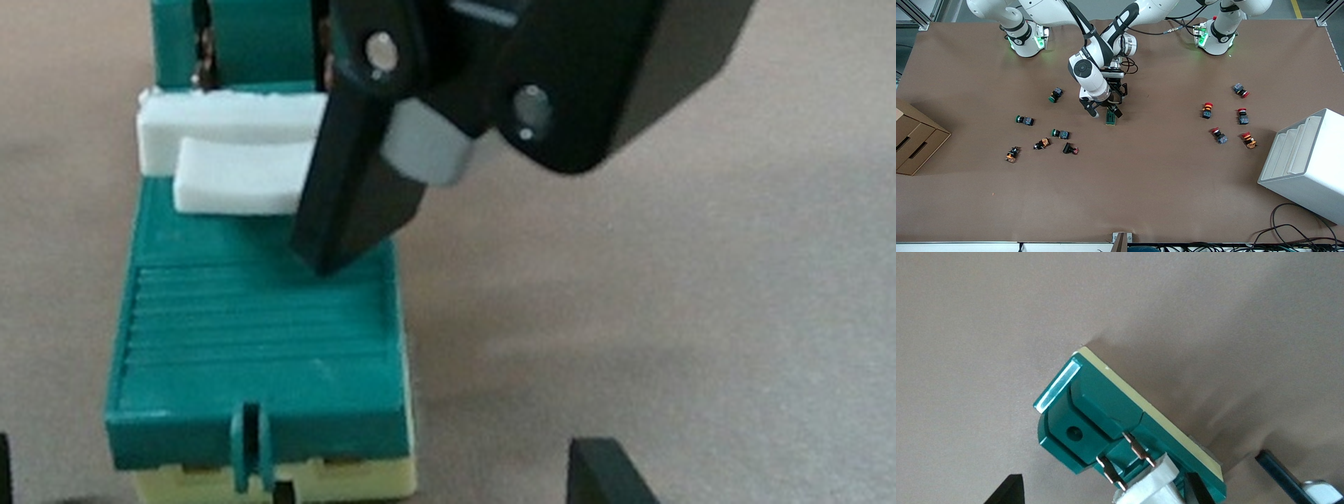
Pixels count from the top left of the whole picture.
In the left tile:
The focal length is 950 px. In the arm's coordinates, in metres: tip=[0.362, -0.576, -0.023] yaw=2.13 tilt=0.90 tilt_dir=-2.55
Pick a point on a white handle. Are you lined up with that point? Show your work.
White handle: pixel (225, 152)
Where the gripper would land if lowered vertically: (289, 491)
Error right in the image ≈ -0.005 m
Error up in the image ≈ 0.027 m
Image right, in the arm's axes = (cos(yaw), sin(yaw)) = (cos(2.13), sin(2.13)) = (-0.531, 0.848)
Image up, in the arm's axes = (-sin(yaw), cos(yaw)) = (-0.848, -0.531)
Move = error right · image right + error up · image up = -0.005 · (-0.531, 0.848) + 0.027 · (-0.848, -0.531) = (-0.020, -0.019) m
Target = tip + move = (0.362, -0.576) + (-0.020, -0.019) = (0.342, -0.595) m
Length of the move = √((-0.020)² + (-0.019)²) = 0.028 m
Lined up (within 0.02 m)? 0.028 ≥ 0.02, so no
